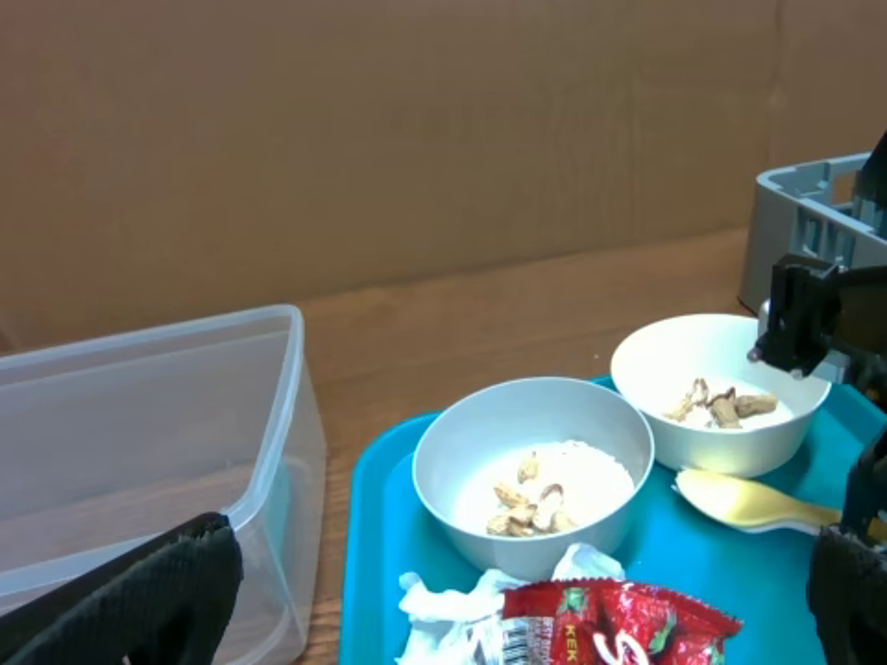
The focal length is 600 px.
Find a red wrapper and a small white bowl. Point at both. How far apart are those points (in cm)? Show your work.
Red wrapper: at (588, 621), depth ≈ 19.3 cm
Small white bowl: at (686, 348), depth ≈ 38.9 cm
Offset in the image plane ≈ 11.8 cm
Depth offset = 38.9 − 19.3 = 19.6 cm
Distance = √(offset in the image plane² + depth offset²) = √(11.8² + 19.6²) = 22.9 cm
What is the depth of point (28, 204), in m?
0.54
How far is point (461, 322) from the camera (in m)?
0.53
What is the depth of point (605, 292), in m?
0.55
